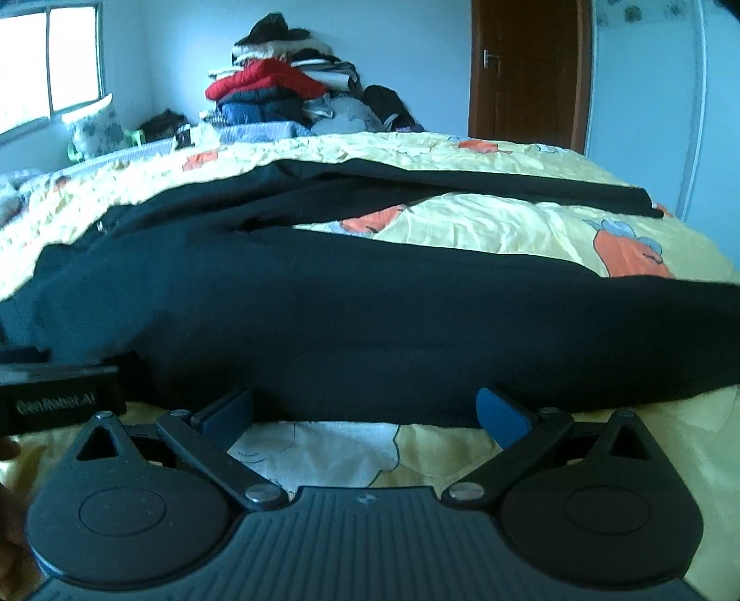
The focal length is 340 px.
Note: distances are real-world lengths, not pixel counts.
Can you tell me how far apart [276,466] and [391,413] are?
0.165 ft

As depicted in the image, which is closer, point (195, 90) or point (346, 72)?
point (346, 72)

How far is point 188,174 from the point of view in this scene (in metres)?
0.53

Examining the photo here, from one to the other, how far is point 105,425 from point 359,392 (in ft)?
0.32

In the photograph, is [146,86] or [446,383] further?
[146,86]

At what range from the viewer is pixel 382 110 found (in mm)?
1970

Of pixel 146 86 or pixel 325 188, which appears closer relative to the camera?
pixel 325 188

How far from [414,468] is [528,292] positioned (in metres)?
0.09

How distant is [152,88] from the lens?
2072 mm

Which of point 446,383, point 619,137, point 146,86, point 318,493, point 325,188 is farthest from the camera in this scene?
point 146,86

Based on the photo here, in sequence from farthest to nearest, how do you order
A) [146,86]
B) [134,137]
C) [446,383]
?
[146,86], [134,137], [446,383]

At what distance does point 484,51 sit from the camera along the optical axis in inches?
69.04

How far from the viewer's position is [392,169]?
0.35m

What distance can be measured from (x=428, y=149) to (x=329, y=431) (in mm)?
534

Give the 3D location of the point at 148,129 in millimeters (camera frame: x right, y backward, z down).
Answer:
(-1678, -2014, -1407)

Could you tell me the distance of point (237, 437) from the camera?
106 millimetres

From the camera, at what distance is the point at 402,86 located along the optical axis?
2.03 meters

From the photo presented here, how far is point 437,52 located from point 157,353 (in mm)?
2547

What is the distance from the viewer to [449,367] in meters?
0.13

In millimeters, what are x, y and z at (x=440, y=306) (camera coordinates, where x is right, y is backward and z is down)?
(31, -142, -2)

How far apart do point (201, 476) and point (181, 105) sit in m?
3.12

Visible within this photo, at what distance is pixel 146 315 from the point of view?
6.08 inches

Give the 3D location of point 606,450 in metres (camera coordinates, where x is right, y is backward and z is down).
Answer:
(0.055, -0.061, 0.032)
